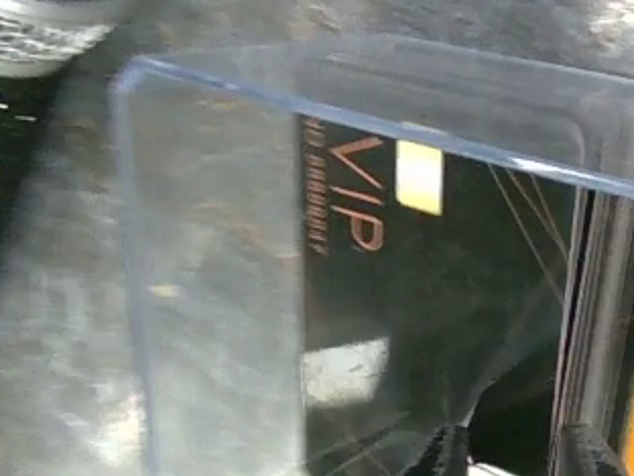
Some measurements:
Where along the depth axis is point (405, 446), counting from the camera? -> Roughly 19.8 cm from the viewpoint.
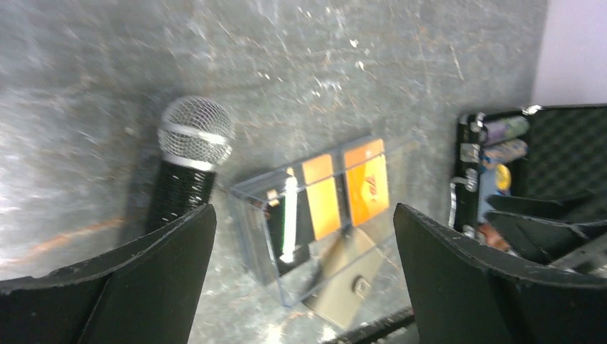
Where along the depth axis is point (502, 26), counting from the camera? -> Roughly 55.9 cm from the viewpoint.
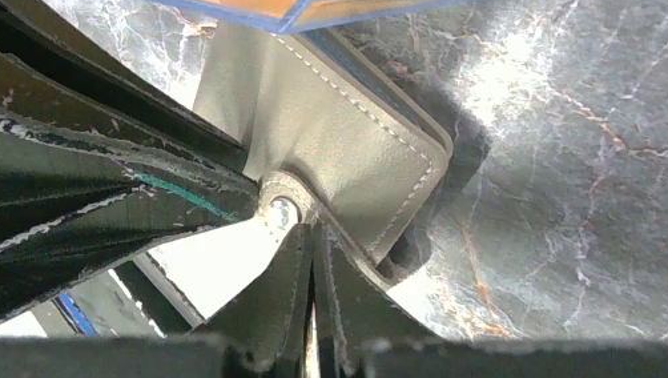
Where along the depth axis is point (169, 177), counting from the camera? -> Roughly 13.4 cm from the viewpoint.
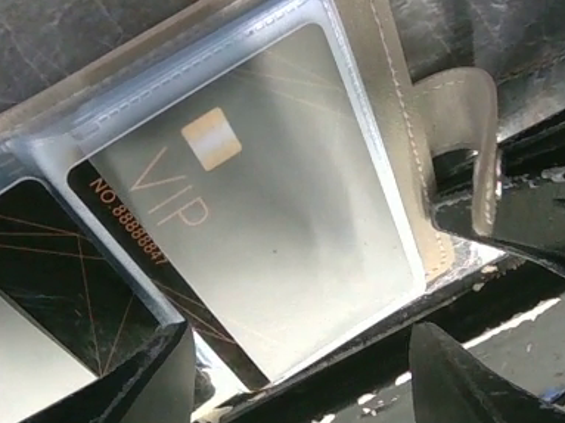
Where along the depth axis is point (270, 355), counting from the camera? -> Roughly 16.7 cm from the viewpoint.
